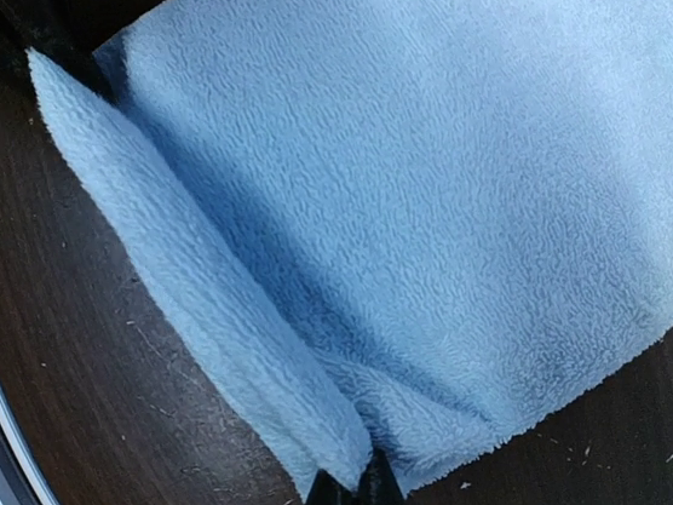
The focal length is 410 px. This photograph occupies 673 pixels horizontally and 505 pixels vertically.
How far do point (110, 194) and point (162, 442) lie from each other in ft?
0.280

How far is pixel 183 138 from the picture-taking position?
0.106 m

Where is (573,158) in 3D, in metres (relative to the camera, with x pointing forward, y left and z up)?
(0.108, -0.071, 0.028)

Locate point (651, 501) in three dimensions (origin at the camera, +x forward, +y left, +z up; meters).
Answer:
(0.123, -0.141, -0.114)

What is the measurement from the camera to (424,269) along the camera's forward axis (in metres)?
0.107

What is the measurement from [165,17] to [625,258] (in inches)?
6.33

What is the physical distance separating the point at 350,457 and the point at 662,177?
13.0cm

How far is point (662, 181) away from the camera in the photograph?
0.349 feet

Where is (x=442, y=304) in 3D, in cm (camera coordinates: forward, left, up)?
(10.6, -2.8, -1.4)

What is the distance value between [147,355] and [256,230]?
2.26 inches

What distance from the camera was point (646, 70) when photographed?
10.5 cm

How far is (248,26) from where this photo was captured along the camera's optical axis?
106 millimetres

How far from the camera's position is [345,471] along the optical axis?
0.254 feet

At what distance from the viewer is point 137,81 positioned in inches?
4.15

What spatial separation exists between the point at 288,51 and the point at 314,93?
0.050 ft

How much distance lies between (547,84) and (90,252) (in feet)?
0.511

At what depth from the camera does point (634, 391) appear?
0.122 meters

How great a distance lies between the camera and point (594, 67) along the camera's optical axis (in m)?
0.107
